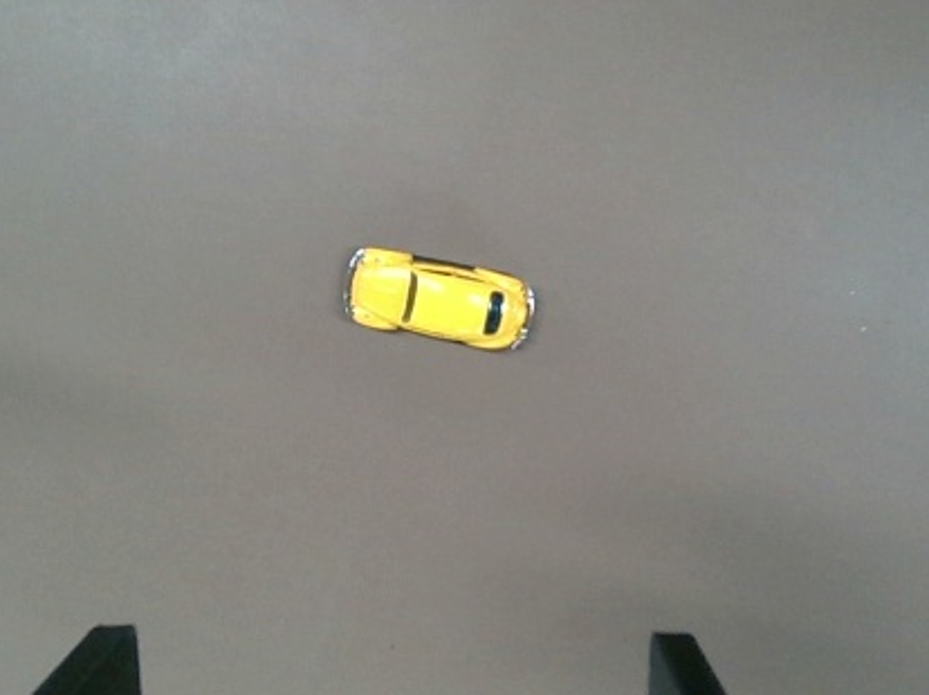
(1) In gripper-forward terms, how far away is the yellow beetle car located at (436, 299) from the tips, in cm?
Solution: 33.9 cm
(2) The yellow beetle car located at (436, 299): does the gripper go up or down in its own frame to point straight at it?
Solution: up
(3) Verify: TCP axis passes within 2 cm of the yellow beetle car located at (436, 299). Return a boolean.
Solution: false
